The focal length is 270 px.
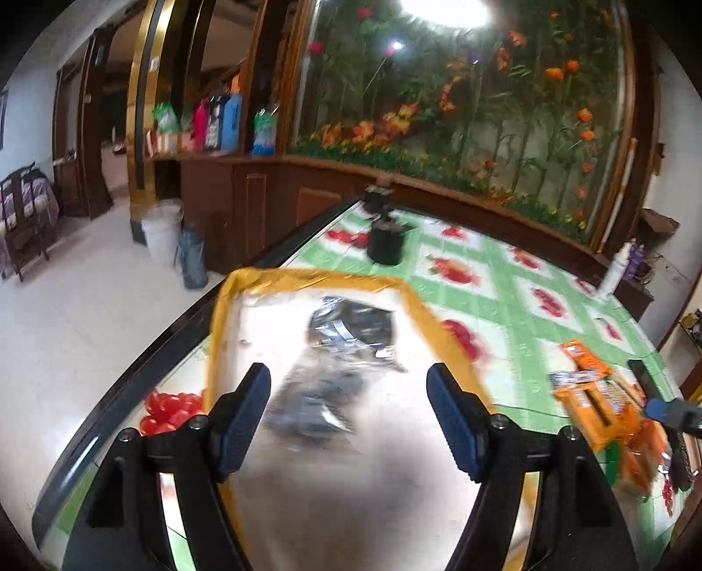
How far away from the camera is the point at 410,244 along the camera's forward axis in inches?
19.10

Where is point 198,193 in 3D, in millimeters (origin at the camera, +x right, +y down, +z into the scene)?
(-862, -581, 1301)

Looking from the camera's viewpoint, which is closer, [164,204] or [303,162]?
[303,162]

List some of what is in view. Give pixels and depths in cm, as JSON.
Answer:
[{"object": "yellow-rimmed white tray", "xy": [306, 277], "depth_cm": 27.1}]

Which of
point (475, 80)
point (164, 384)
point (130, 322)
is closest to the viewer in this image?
point (164, 384)

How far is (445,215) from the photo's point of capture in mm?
1208

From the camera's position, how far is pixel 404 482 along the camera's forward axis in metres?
0.152

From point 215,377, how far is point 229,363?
4.4 cm

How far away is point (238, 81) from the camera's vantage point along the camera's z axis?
3.757 feet

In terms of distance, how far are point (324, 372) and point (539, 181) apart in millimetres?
1471

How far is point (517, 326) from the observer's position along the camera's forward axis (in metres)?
0.329

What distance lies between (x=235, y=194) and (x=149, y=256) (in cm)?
98.2

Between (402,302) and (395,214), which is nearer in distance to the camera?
(402,302)

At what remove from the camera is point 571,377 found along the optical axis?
0.233 meters

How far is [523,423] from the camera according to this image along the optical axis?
0.199m

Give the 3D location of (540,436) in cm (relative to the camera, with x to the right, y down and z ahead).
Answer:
(6.4, 4.7, 6.3)

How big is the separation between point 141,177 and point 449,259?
83.21 inches

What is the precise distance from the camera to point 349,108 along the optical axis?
1.114 meters
